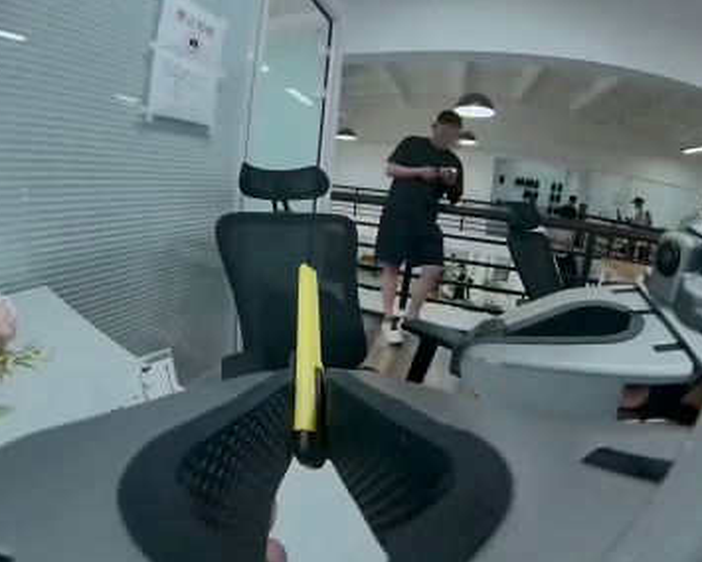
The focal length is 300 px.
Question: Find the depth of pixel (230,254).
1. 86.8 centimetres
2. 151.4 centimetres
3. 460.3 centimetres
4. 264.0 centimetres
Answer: 1

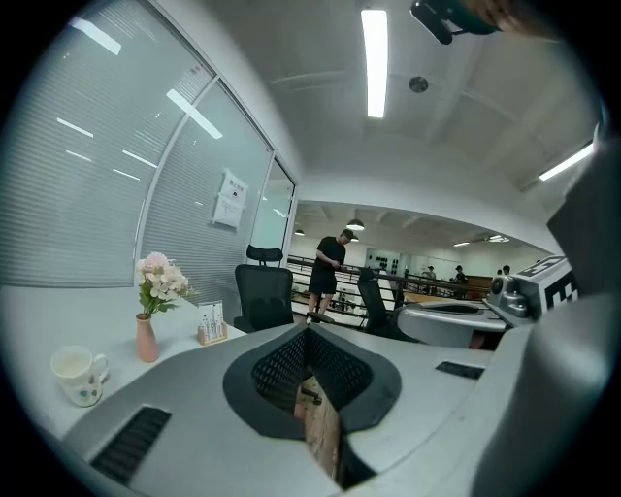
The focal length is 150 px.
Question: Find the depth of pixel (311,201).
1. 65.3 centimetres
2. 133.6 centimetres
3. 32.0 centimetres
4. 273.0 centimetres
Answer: 4

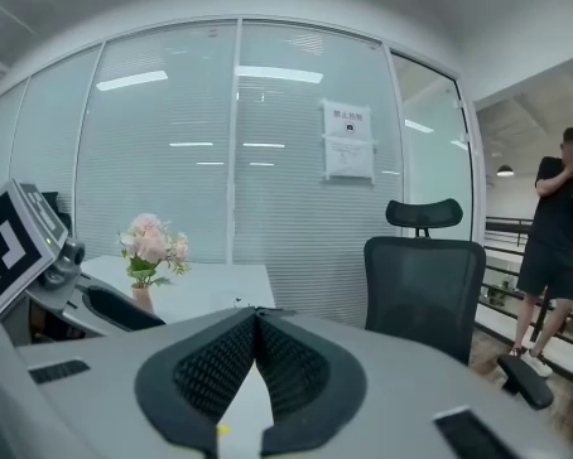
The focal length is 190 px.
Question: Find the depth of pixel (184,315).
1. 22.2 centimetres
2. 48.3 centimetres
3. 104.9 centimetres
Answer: 2

